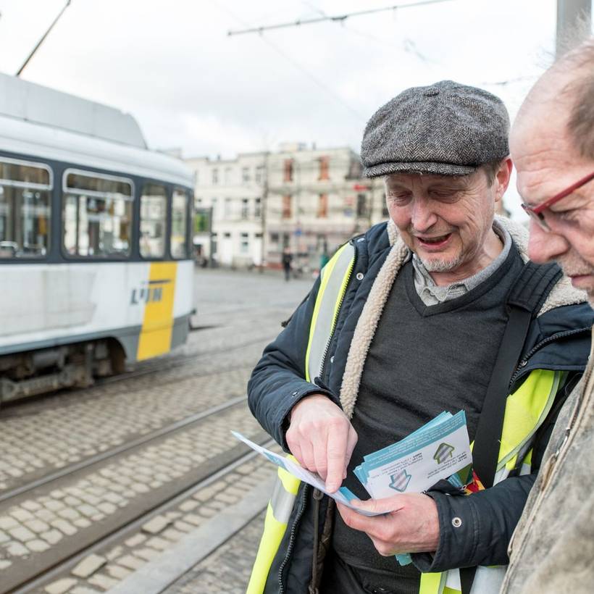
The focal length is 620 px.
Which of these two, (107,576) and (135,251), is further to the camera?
(135,251)

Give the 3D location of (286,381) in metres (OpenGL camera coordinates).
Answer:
(-0.03, -0.24, -1.74)

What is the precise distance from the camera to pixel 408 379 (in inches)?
65.0

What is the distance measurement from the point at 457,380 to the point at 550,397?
241 millimetres

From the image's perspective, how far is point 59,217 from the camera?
6750 mm

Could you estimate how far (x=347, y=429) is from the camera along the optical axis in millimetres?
1464

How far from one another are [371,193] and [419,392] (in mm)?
44254

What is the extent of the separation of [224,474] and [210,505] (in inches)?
22.5

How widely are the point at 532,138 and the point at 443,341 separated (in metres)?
0.73

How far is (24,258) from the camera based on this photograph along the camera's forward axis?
636cm

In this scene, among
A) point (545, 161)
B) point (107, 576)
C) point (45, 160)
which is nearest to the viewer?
point (545, 161)

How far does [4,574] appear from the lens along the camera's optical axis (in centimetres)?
355

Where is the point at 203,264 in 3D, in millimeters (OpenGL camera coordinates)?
(-6261, 2200, -41406)

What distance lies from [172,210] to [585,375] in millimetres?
7984

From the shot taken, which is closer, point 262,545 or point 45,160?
point 262,545

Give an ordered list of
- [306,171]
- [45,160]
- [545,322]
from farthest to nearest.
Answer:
[306,171], [45,160], [545,322]

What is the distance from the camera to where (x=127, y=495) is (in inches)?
183

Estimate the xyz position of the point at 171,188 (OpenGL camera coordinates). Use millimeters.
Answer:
(-1724, 1485, -8508)

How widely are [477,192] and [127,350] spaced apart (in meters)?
6.74

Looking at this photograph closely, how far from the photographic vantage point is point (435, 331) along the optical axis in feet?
5.40

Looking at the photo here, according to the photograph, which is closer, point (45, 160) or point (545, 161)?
point (545, 161)

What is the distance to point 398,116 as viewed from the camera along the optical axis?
1.51 m

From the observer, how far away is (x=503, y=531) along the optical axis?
1349 mm
